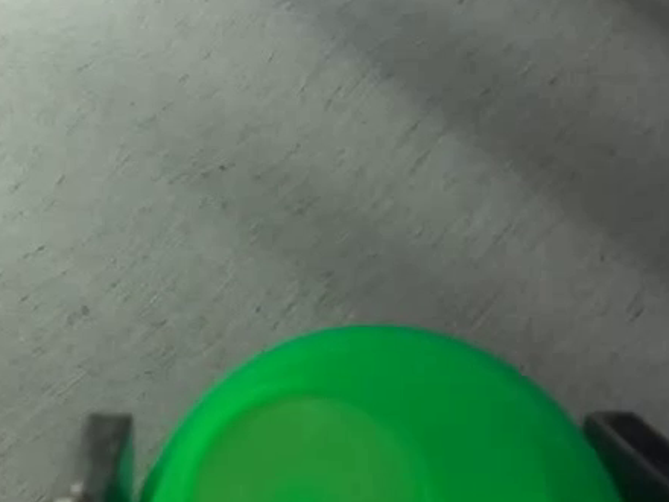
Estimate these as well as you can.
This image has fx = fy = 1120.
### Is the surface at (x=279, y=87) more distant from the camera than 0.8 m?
yes

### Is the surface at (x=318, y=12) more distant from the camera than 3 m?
no

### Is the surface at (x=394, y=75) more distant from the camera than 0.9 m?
yes

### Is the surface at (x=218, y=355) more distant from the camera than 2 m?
no

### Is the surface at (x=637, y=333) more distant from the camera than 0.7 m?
yes

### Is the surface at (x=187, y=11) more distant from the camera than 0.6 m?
yes

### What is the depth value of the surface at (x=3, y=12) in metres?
roughly 1.29 m

